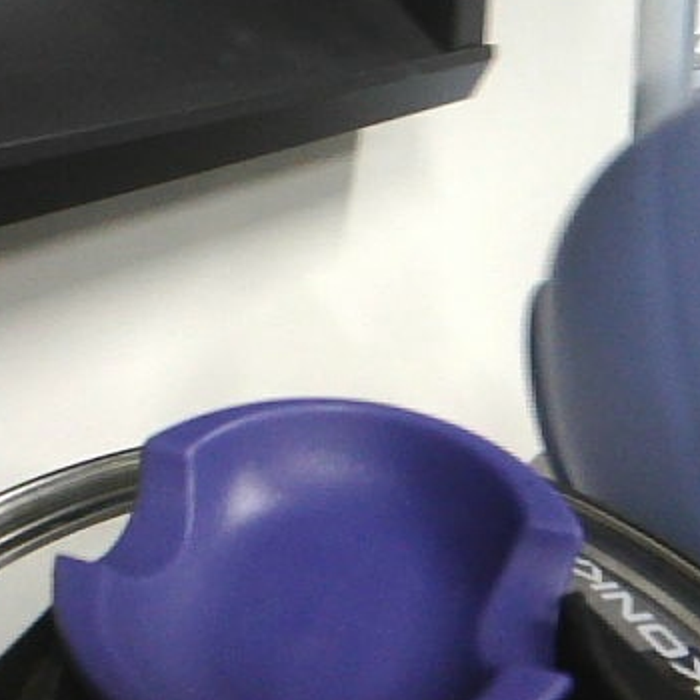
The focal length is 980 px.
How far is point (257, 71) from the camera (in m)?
0.348
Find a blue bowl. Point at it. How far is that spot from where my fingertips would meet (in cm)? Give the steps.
Where the fingertips would meet: at (323, 662), depth ~ 11.6 cm
Blue bowl: at (319, 611), depth ~ 11.3 cm
Forward = object depth - fingertip depth = 11.3 - 11.6 = -0.3 cm
Right of the fingertips ~ -0.1 cm
Down from the fingertips ~ -0.7 cm
Distance = sqrt(forward**2 + right**2 + down**2) = sqrt((-0.3)**2 + (-0.1)**2 + (-0.7)**2) = 0.8 cm
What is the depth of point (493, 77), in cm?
59.2
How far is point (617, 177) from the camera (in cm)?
22.1
